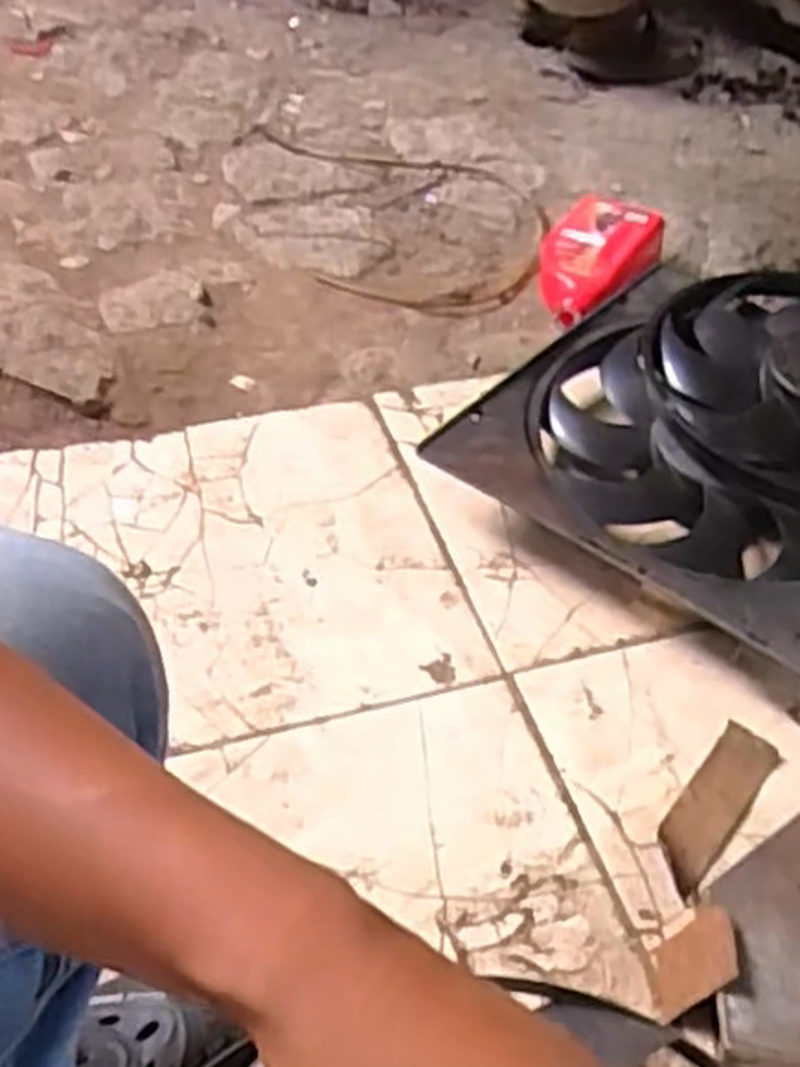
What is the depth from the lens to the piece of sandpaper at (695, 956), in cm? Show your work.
Edge pixels: (651, 986), (735, 932)
Physical span across the line of sight ≈ 6.8 cm
Span in the image = √((735 - 651)² + (986 - 932)²) = 100 px
Focal length ≈ 1090 px
Depth = focal length · physical span / span in the image = 1090 · 6.8 / 100 = 74.1 cm
